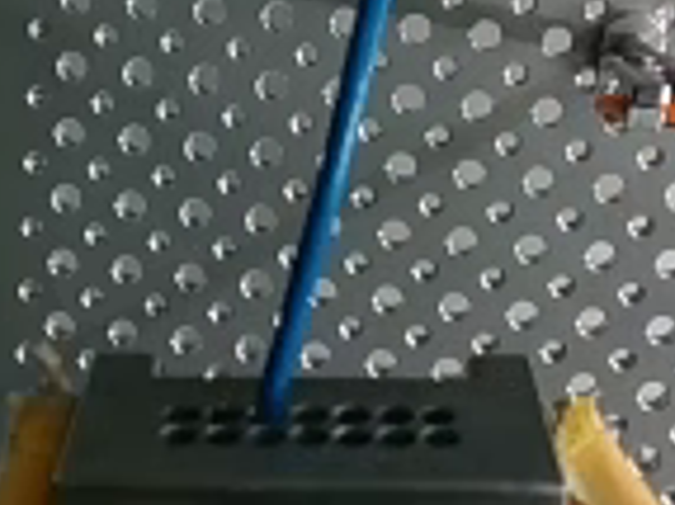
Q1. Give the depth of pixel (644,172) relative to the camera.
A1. ~408 millimetres.

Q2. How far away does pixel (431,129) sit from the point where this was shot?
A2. ~412 millimetres.

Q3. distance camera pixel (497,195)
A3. ~413 millimetres.

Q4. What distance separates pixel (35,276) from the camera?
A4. ~433 millimetres.

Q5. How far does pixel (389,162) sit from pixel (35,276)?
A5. ~114 millimetres.

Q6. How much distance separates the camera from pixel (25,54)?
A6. ~418 millimetres.

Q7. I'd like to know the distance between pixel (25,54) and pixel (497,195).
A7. ~145 millimetres.

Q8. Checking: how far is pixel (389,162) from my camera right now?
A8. ~415 millimetres.

